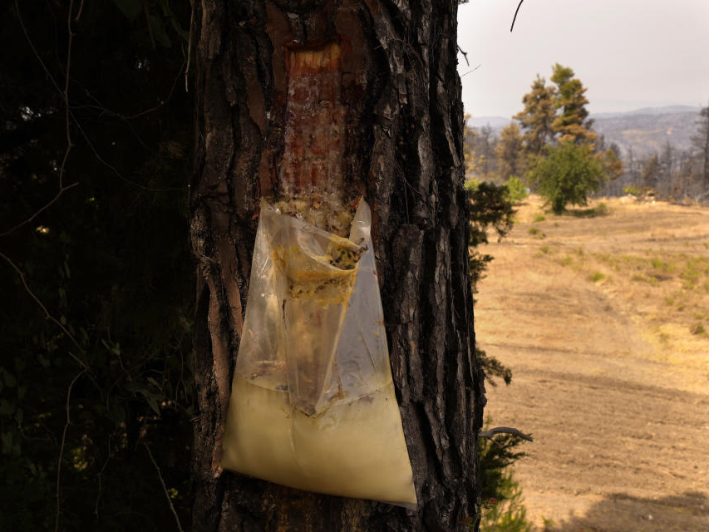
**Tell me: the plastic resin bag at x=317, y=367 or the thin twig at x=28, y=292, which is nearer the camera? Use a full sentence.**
Between the plastic resin bag at x=317, y=367 and the thin twig at x=28, y=292, the one that comes first in depth is the plastic resin bag.

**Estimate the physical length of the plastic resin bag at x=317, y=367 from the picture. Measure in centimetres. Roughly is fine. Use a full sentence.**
In real life, the plastic resin bag at x=317, y=367 is about 25 cm long.

